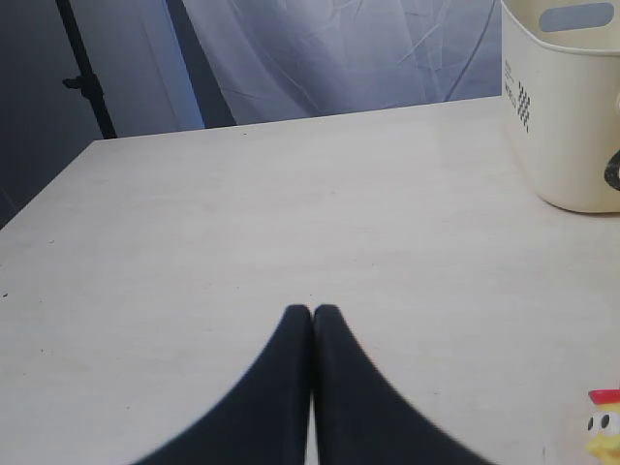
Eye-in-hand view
Whether the rubber chicken at (x=604, y=425) is to the gripper's right.
Answer:
Yep.
Would the rubber chicken at (x=604, y=425) remain out ahead of the end effector after it moves 50 mm forward?
Answer:
Yep.
My hand camera: how far up or down to the rubber chicken at (x=604, y=425) from my aim? Tell me briefly.
Answer:
Target offset 130 mm down.
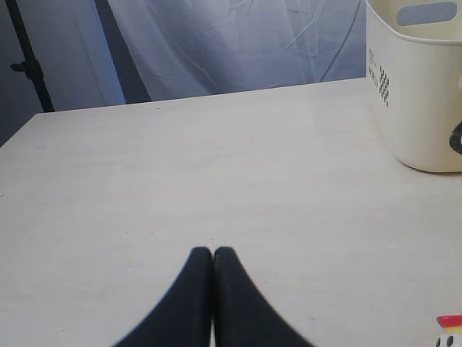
Whether the rubber chicken at (x=449, y=345) is to the gripper's right.
Answer:
Yep.
Would the rubber chicken at (x=449, y=345) remain out ahead of the end effector after it moves 50 mm forward?
Answer:
Yep.
My hand camera: how far up or down to the rubber chicken at (x=449, y=345) from my aim? Tell me briefly.
Answer:
Target offset 130 mm down.
